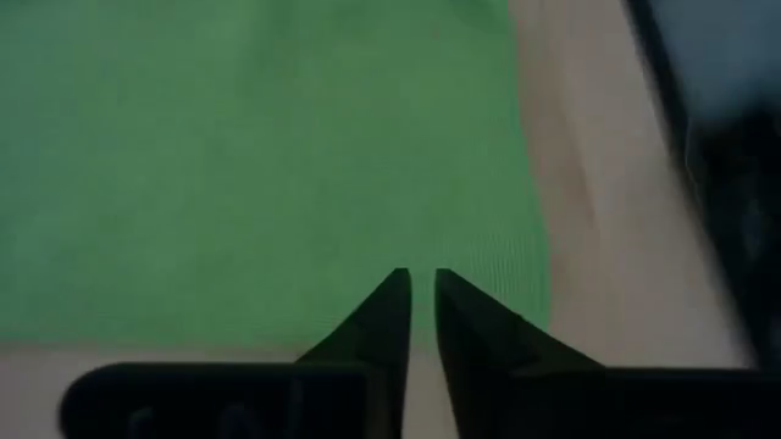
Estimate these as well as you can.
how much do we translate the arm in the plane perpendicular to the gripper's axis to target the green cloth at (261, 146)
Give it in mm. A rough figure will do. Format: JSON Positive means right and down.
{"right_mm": -76, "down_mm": -24}
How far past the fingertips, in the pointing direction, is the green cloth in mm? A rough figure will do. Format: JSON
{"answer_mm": 101}
